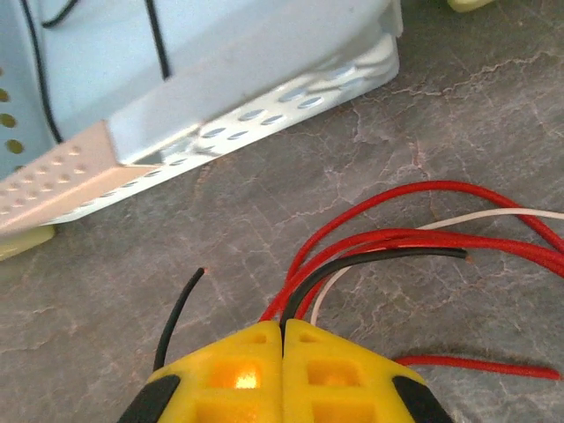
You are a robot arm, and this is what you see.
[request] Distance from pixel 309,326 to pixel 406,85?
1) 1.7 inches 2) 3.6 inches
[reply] 2)
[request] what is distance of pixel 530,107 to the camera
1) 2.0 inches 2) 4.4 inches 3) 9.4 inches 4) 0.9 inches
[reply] 2)
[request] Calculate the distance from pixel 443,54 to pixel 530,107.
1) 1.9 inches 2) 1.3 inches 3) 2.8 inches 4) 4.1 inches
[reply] 2)
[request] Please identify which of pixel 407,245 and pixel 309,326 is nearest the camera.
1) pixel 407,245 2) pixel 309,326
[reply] 2)
